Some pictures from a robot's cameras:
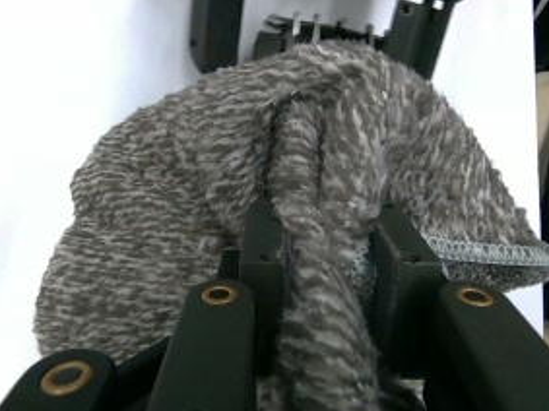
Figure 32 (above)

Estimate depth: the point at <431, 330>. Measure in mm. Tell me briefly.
Estimated at 72mm.
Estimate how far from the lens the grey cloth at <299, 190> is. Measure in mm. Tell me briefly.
87mm from the camera.
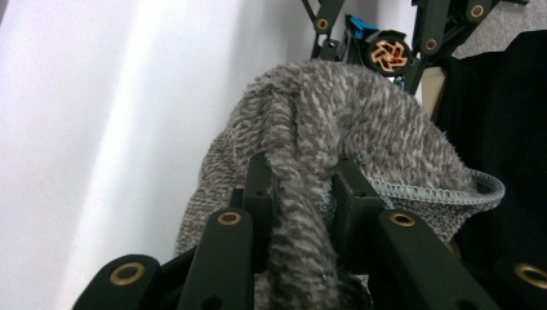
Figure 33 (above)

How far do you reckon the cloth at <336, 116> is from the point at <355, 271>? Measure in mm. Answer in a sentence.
The distance is about 46mm.
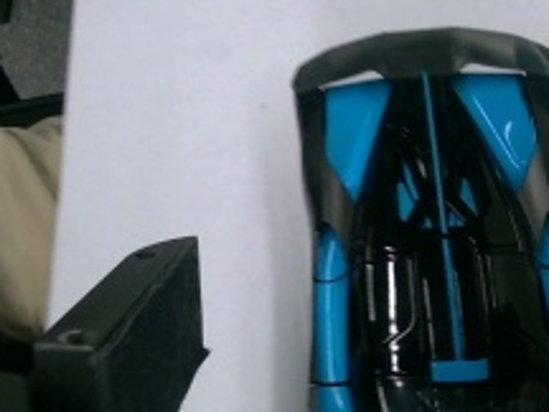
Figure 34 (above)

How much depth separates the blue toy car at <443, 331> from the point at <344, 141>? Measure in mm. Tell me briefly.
24mm behind.
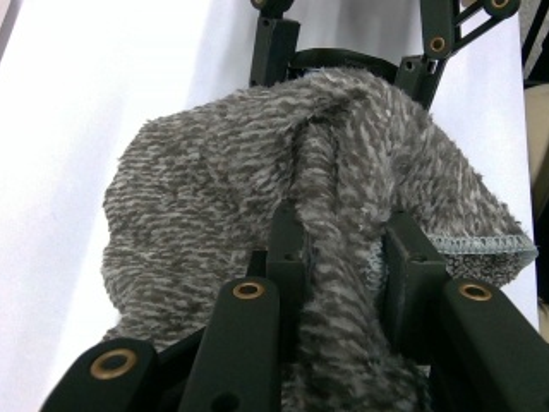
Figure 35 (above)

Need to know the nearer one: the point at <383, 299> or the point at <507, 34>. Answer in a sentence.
It looks like the point at <383, 299> is nearer.
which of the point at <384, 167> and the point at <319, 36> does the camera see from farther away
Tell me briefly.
The point at <319, 36>, I'd say.
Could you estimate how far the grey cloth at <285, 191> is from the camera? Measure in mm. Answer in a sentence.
I'd estimate 98mm.
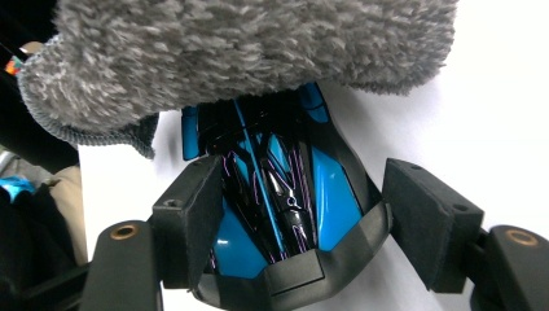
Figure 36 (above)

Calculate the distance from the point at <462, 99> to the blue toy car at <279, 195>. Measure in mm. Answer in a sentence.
It's about 105mm.
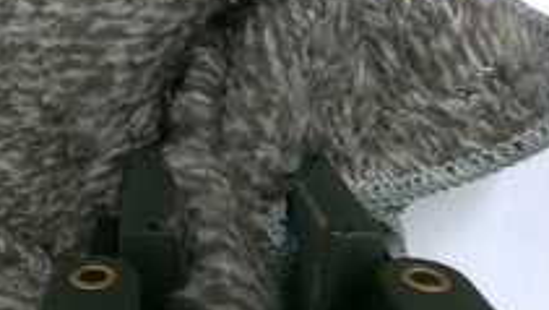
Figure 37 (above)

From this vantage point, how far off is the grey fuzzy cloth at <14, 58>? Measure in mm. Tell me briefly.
88mm or so.
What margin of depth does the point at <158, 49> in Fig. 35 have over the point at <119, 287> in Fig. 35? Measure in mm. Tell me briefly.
Just about 126mm.
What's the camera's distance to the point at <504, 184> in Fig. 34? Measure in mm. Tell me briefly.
About 129mm from the camera.
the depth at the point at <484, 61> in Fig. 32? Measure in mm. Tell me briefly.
205mm or so.
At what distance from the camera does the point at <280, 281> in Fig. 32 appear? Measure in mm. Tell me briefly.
72mm or so.
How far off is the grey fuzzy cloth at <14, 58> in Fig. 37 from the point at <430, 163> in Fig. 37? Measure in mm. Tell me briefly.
Looks like 70mm.
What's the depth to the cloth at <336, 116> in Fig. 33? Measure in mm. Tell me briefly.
About 89mm from the camera.
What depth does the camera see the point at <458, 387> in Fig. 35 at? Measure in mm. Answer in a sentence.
It's about 59mm away.
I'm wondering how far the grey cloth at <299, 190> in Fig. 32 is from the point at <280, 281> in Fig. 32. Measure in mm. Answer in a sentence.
I'd say 22mm.
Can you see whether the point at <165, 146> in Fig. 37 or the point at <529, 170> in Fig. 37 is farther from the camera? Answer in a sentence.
It's the point at <529, 170> in Fig. 37.
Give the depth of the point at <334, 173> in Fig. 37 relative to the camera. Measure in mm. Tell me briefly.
Estimated at 88mm.
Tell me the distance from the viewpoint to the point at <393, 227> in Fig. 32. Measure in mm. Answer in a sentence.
It's roughly 83mm from the lens.
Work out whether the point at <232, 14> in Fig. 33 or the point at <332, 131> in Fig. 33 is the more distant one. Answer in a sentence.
The point at <232, 14> in Fig. 33 lies farther out.
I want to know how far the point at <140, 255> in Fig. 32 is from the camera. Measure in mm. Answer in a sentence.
I'd estimate 94mm.
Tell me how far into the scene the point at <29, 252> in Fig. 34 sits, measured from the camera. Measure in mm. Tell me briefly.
Somewhere near 287mm.
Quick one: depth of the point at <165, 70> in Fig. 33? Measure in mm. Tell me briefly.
Roughly 198mm from the viewpoint.
